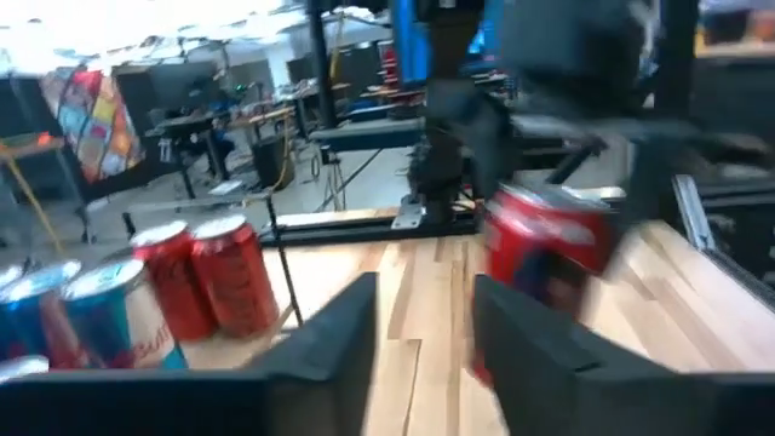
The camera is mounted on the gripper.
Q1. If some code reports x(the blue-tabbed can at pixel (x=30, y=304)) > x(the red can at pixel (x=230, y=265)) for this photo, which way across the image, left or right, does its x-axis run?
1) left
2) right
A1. 1

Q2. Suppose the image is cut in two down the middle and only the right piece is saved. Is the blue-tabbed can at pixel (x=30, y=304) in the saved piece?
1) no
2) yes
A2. 1

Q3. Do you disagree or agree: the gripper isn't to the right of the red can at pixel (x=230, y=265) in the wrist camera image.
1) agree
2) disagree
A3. 2

